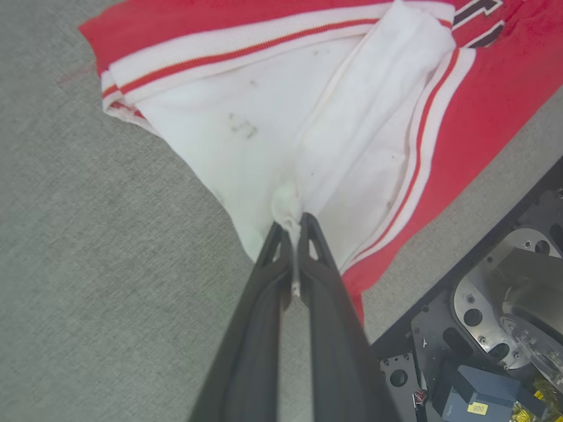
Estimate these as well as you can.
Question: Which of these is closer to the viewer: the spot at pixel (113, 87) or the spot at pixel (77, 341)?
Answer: The spot at pixel (113, 87) is closer to the camera.

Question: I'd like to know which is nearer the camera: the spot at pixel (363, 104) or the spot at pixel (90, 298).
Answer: The spot at pixel (363, 104), by the look of it.

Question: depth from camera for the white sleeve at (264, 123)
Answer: The white sleeve at (264, 123) sits about 15.0 cm away.

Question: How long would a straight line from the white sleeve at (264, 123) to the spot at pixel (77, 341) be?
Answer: ~16.3 cm

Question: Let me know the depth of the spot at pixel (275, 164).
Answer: The spot at pixel (275, 164) sits about 15.0 cm away.

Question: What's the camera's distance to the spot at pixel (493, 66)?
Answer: Looks like 15.8 cm.

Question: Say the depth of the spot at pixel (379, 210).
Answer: It's about 15.9 cm away.

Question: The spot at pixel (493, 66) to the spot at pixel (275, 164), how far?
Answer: 14.7 cm

